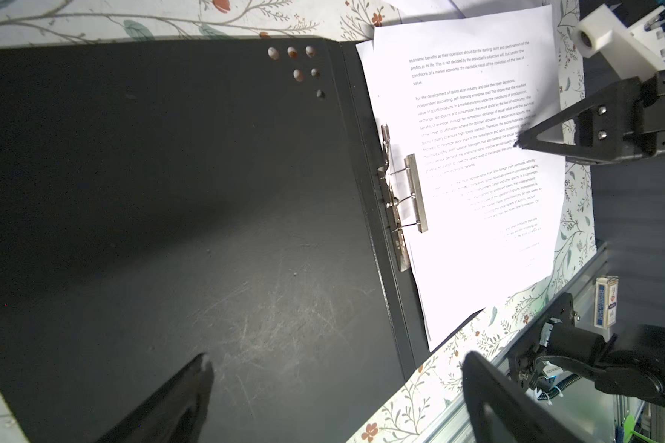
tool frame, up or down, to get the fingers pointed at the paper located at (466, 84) It's up in the gripper's frame.
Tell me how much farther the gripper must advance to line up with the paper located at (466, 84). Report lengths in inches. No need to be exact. The paper located at (466, 84) is 10 in ahead.
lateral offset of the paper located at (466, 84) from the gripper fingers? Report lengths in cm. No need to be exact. 15 cm right, roughly.
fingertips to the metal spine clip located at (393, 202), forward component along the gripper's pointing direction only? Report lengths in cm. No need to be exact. Looks like 16 cm.
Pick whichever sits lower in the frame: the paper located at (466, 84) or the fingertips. In the frame, the fingertips appear lower than the paper located at (466, 84).
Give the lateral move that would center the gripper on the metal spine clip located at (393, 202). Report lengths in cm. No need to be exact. Maybe 6 cm right.
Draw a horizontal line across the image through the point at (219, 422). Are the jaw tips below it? No.
